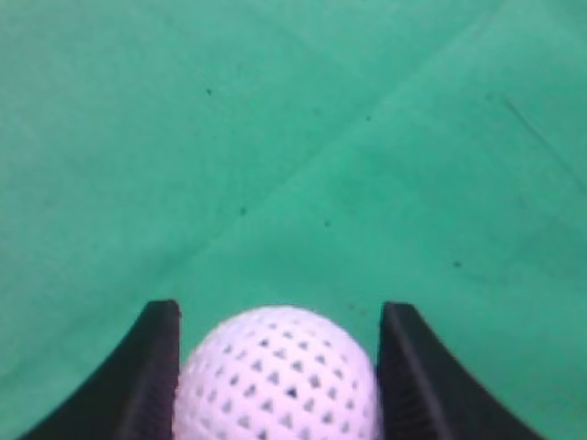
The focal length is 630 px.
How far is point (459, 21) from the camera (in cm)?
15.1
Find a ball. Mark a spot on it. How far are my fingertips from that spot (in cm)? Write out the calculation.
Where the fingertips would meet: at (284, 353), depth ≈ 12.0 cm
Ball: at (276, 411), depth ≈ 9.7 cm
Forward = object depth − fingertip depth = 9.7 − 12.0 = -2.3 cm
Right of the fingertips ≈ -0.2 cm
Down from the fingertips ≈ 0.3 cm
Distance = √(forward² + right² + down²) = √((-2.3)² + (-0.2)² + 0.3²) = 2.3 cm
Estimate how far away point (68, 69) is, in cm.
14.4
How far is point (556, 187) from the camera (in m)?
0.154
